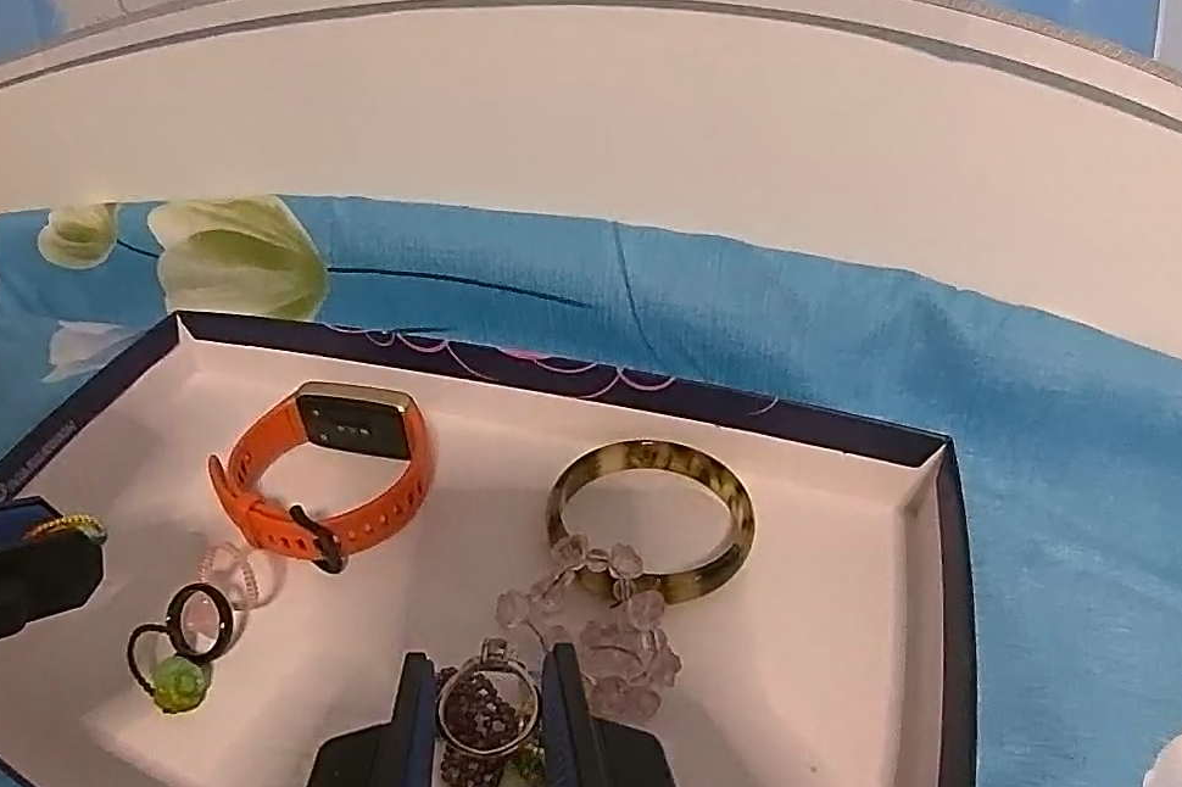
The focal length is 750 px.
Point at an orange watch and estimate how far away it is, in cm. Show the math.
Position in the image: (353, 420)
Opposite edges: (244, 538), (418, 408)
Span in the image = sqrt((418 - 244)^2 + (538 - 408)^2) = 217 px
Actual span ≈ 6.7 cm
Distance = focal length * actual span / span in the image = 750 * 6.7 / 217 = 23.2 cm
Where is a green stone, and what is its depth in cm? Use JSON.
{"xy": [177, 679], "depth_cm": 18.0}
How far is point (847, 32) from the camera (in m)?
0.20
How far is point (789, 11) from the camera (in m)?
0.21
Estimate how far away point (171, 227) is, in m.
0.37
